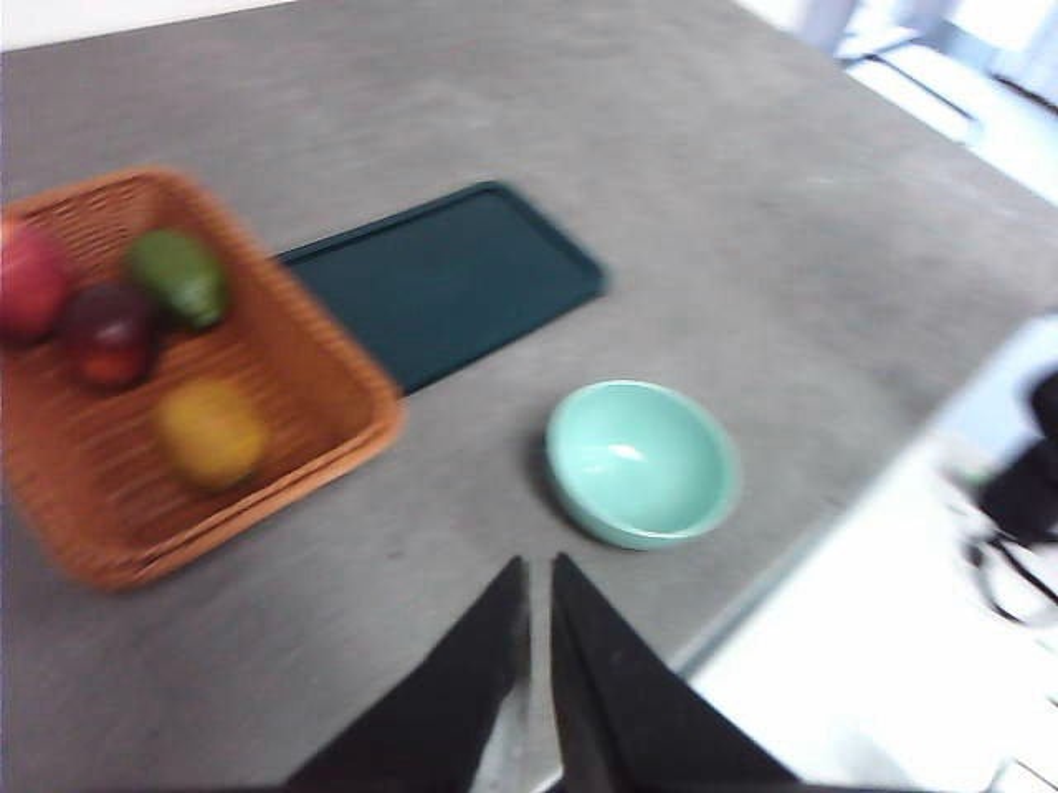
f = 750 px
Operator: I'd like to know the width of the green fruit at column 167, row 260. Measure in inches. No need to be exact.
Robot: 2 in
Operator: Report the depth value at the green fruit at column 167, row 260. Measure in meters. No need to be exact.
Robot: 0.49 m
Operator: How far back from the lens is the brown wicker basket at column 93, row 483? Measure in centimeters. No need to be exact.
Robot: 44 cm
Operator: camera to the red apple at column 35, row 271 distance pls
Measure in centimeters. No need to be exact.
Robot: 45 cm
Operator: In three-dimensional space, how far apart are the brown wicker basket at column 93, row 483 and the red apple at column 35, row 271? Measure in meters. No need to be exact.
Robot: 0.13 m
